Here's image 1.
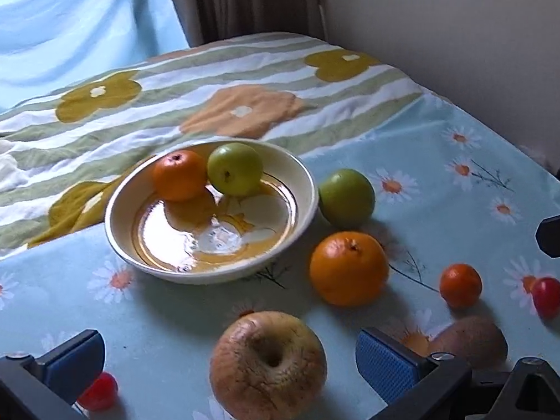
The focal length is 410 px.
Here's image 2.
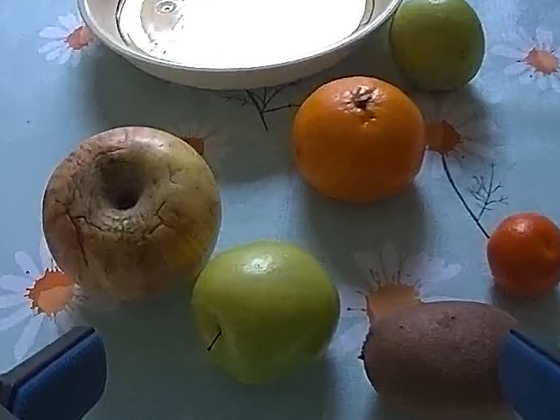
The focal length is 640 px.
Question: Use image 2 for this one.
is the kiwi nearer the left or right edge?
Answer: Right

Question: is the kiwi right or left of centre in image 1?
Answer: Right

